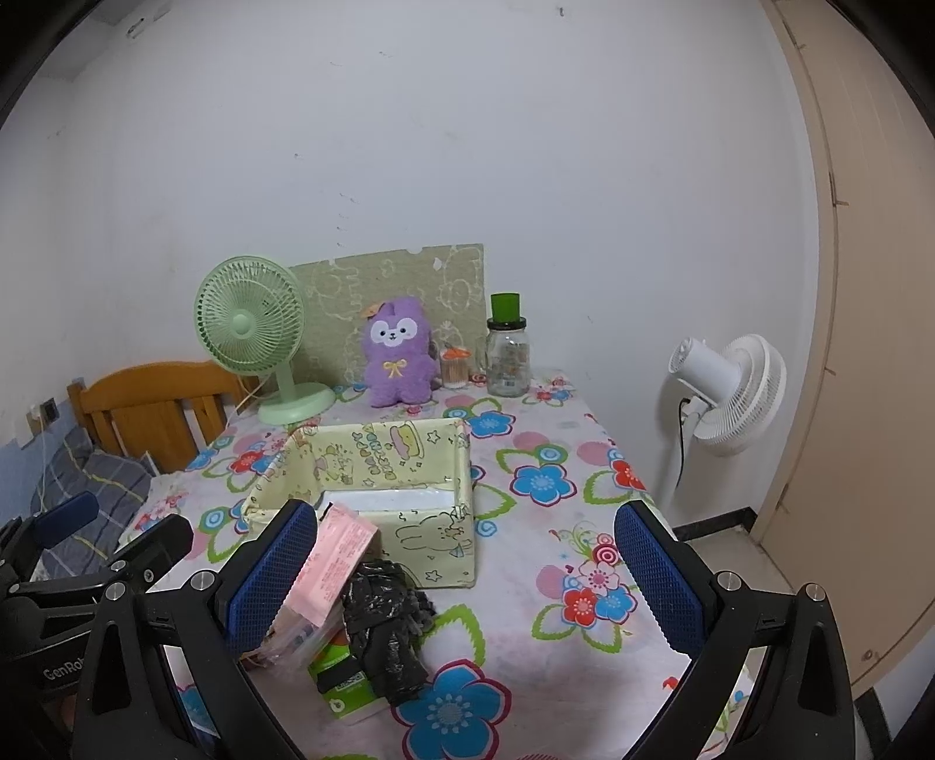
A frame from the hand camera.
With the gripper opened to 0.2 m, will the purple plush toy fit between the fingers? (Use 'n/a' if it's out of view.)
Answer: yes
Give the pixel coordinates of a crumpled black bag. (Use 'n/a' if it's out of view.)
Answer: (385, 619)
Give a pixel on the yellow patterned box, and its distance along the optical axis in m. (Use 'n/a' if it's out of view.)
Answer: (373, 468), 0.400 m
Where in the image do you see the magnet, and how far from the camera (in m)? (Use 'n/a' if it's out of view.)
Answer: n/a
